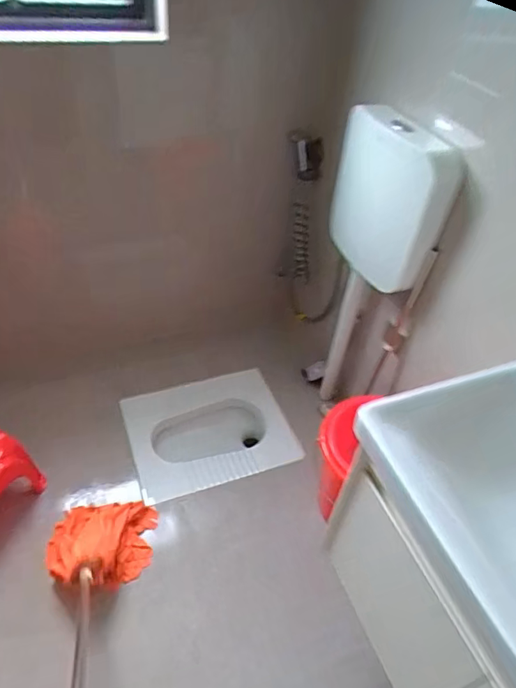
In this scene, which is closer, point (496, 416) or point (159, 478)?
point (496, 416)

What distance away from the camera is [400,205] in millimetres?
1304

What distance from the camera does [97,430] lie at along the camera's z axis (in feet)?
6.945

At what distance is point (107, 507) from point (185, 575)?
1.001ft

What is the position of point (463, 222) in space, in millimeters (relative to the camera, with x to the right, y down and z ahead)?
(511, -303, 1234)

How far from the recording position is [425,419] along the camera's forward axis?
2.815 feet

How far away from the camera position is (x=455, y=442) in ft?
2.835

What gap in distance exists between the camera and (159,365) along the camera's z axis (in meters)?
2.243

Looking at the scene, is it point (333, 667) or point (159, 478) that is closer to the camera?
point (333, 667)

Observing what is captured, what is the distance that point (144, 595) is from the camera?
1.378 meters

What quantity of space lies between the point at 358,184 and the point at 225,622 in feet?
4.100

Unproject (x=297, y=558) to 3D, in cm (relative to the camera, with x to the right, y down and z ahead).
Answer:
(11.2, 61.3, 141.4)

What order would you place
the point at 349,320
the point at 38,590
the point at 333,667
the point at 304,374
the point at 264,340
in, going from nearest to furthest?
1. the point at 333,667
2. the point at 38,590
3. the point at 349,320
4. the point at 304,374
5. the point at 264,340

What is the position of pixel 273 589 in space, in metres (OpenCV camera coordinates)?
(0.042, 0.682, 1.377)

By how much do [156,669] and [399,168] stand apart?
4.681 ft

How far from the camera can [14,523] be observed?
1482 mm

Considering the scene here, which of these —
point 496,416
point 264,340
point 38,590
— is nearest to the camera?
point 496,416

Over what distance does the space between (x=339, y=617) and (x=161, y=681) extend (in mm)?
477

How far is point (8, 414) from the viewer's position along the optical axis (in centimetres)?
215.1

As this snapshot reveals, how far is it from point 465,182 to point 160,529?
129.0 cm

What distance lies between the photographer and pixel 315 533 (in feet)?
4.740

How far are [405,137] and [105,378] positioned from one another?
158.4 centimetres

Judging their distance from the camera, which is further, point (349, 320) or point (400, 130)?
point (349, 320)
